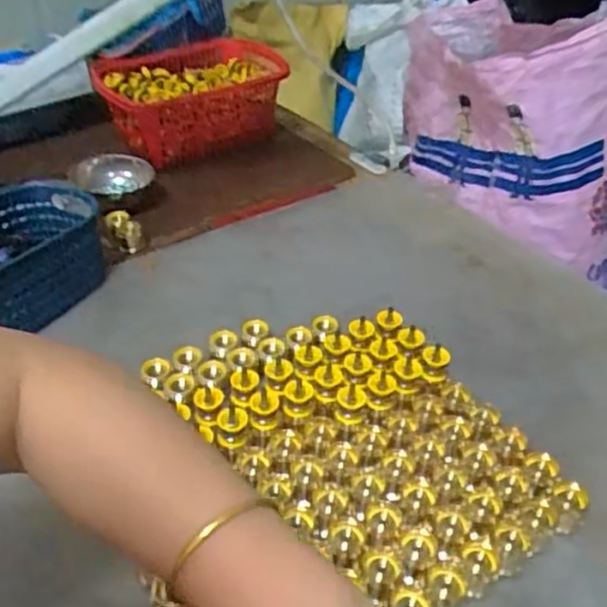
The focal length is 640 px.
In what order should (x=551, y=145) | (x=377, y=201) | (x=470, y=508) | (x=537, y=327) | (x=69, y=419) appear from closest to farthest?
1. (x=69, y=419)
2. (x=470, y=508)
3. (x=537, y=327)
4. (x=551, y=145)
5. (x=377, y=201)

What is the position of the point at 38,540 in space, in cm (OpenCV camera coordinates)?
(-20.4, 18.2, 49.3)

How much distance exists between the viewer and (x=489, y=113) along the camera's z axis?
81.0 cm

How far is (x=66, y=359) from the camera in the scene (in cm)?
32.7

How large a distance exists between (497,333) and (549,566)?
0.919ft

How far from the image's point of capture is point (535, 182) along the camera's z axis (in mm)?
819

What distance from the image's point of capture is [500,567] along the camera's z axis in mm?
456

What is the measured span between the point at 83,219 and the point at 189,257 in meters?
0.130

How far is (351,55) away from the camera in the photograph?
1318 mm

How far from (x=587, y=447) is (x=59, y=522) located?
46.7cm

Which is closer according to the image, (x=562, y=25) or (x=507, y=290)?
(x=507, y=290)

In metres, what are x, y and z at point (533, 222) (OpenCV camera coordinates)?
(0.307, -0.108, 0.855)

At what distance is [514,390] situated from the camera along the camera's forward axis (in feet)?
2.084

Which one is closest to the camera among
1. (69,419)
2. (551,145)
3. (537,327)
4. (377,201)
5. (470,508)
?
(69,419)

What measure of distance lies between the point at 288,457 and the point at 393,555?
0.114 m

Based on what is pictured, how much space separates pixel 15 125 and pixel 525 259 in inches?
30.66

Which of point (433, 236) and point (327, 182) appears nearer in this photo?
point (433, 236)

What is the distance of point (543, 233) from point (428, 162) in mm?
208

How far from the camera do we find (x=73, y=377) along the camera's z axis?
0.316 metres

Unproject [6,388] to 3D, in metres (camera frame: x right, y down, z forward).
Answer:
(-0.141, 0.041, 0.305)

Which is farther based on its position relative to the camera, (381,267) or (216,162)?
(216,162)

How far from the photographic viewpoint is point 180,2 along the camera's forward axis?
92.9 centimetres

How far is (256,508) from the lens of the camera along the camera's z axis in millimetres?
286
